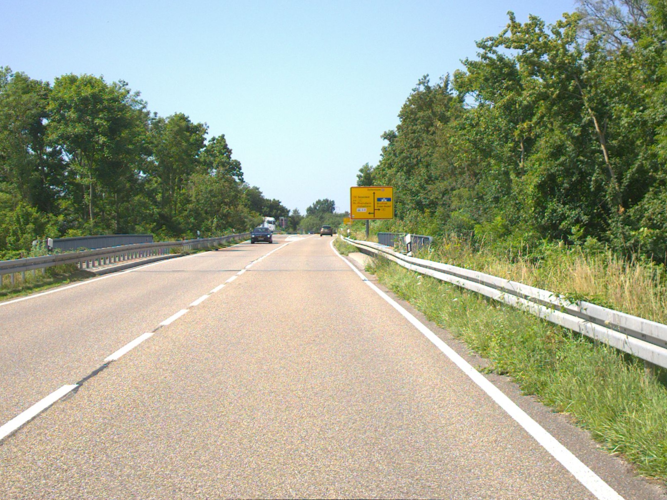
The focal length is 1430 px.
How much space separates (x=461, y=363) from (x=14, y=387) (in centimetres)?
479

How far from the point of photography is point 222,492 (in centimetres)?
800

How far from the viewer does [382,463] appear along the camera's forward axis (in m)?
9.01

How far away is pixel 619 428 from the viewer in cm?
960

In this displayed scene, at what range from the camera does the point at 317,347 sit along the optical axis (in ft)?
56.1

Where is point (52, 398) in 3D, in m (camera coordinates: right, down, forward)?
(-2.41, 1.26, 12.27)

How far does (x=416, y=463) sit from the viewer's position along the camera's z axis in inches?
355

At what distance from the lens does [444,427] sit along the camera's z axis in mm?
10598

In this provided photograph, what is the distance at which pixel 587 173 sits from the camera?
39110 millimetres

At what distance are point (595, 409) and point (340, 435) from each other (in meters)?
1.90

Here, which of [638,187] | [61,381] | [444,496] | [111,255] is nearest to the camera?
[444,496]

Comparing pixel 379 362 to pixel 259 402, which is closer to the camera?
pixel 259 402

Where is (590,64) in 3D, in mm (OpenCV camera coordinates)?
(6450, -4627, 35852)

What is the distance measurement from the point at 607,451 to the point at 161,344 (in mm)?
9262

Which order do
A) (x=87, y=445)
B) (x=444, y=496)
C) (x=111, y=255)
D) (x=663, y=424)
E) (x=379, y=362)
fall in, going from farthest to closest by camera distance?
1. (x=111, y=255)
2. (x=379, y=362)
3. (x=87, y=445)
4. (x=663, y=424)
5. (x=444, y=496)

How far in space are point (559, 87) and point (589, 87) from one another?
883 millimetres

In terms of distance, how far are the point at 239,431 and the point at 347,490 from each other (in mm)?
2454

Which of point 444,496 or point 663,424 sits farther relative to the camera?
point 663,424

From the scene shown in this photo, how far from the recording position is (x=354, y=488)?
8.18 meters

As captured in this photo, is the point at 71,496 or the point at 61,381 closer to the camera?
the point at 71,496

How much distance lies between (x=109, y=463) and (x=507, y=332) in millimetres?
6729

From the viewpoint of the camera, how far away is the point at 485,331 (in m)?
17.3

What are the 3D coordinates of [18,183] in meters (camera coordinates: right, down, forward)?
(-17.61, -3.72, 79.73)
